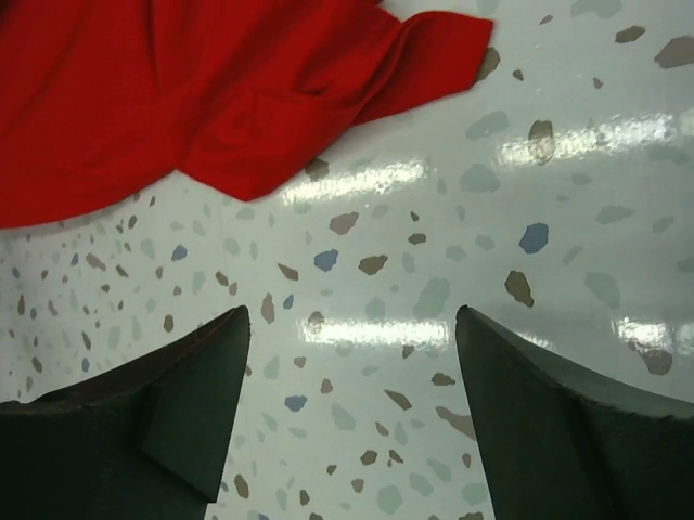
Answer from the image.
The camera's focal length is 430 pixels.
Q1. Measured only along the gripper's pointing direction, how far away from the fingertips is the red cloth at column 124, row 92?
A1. ~233 mm

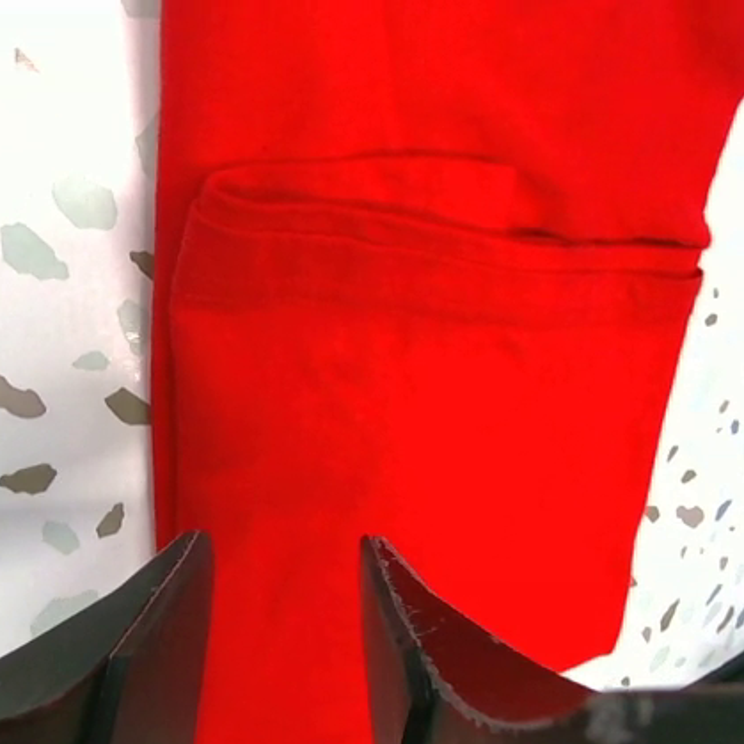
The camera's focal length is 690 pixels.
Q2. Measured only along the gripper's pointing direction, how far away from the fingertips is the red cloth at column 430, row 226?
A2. ~95 mm

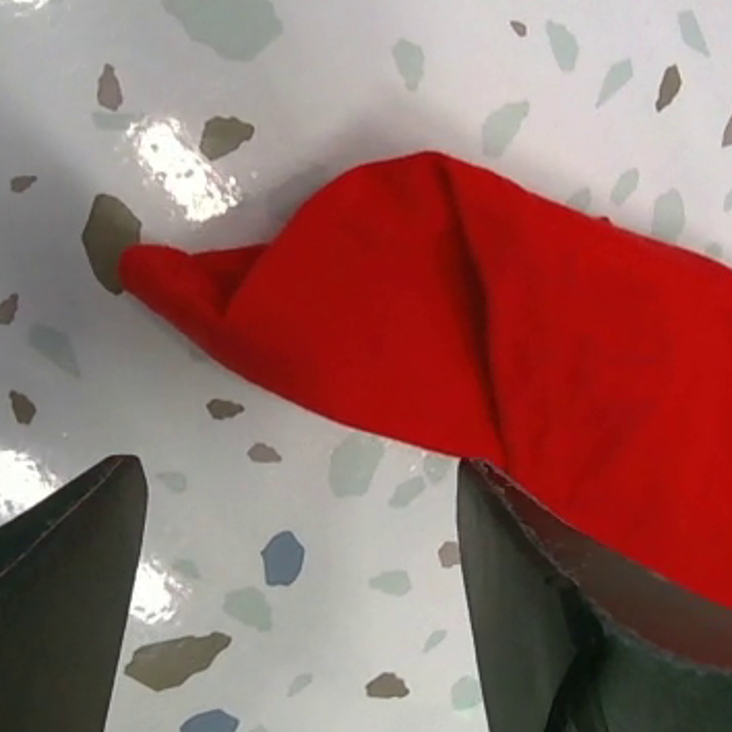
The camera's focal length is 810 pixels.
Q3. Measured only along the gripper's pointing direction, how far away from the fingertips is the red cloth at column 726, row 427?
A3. ~63 mm

